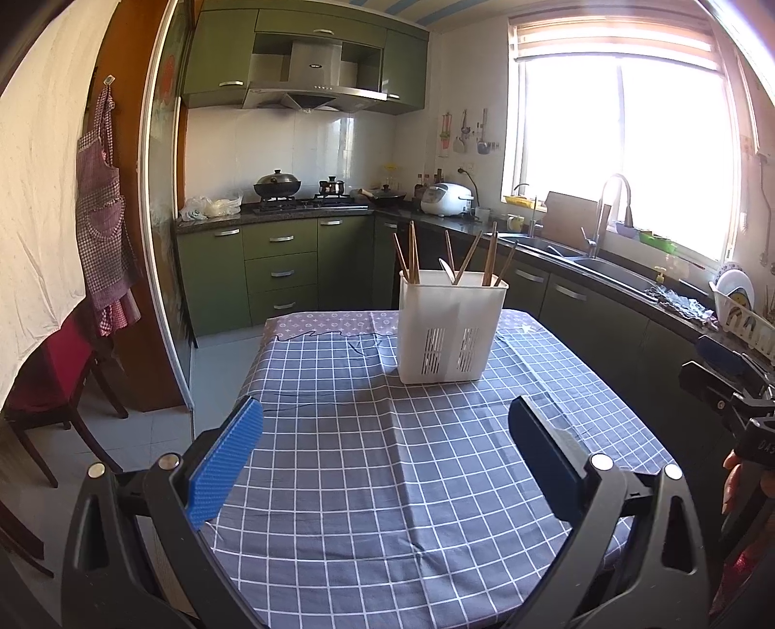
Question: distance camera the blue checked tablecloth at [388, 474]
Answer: roughly 290 mm

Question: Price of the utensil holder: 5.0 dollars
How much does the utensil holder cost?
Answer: 5.0 dollars

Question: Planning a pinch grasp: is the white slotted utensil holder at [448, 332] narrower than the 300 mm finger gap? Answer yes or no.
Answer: yes

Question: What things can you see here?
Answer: I can see a white utensil container, chopsticks, a checked tablecloth, a stove, a range hood, pots, a rice cooker, a sink, a window, green cabinets, an apron and a chair.

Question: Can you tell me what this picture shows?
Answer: It shows a kitchen with green cabinets and a table covered by a checked cloth, with a white container of chopsticks on it and gripper jaws in the foreground.

